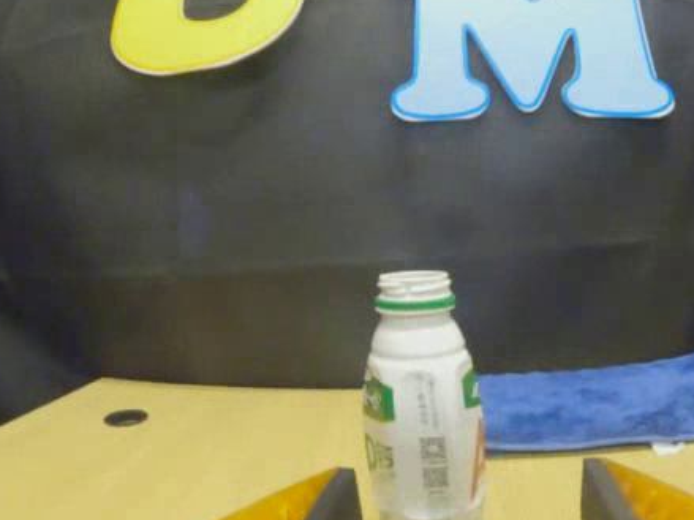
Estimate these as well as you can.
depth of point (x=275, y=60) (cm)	62.3
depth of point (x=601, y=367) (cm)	53.6
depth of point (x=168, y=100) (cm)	65.1
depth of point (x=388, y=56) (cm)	59.7
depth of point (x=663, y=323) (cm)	55.4
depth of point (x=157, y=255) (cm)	66.4
